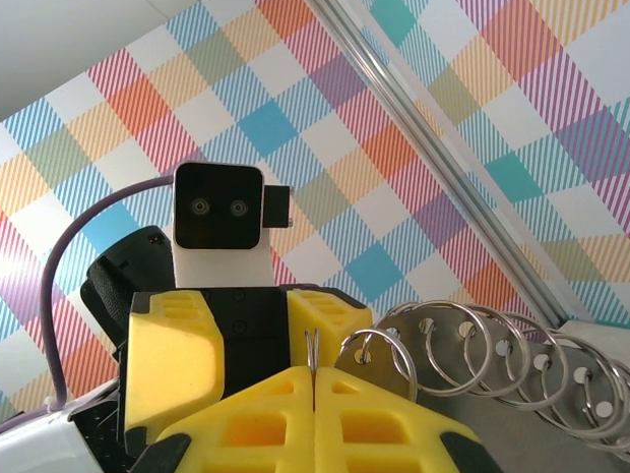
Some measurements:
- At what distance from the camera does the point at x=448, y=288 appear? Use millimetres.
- about 804 millimetres
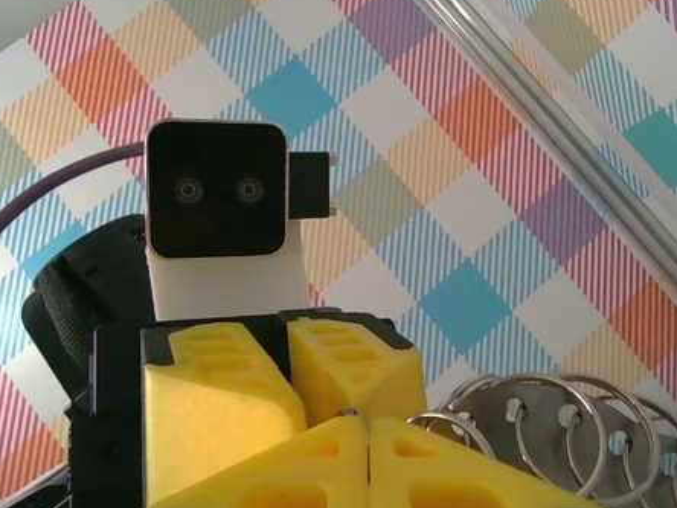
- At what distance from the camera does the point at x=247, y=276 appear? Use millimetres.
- about 194 millimetres
